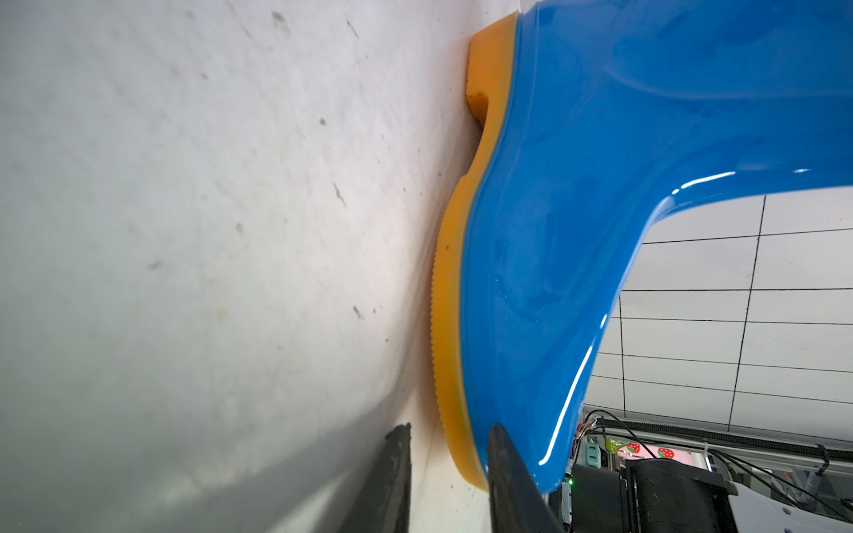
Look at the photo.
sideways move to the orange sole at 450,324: 0.4 cm to the right.
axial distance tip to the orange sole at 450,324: 1.6 cm.
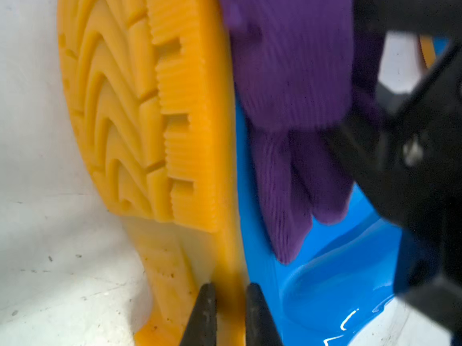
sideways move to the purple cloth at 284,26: 1.4 cm to the right.
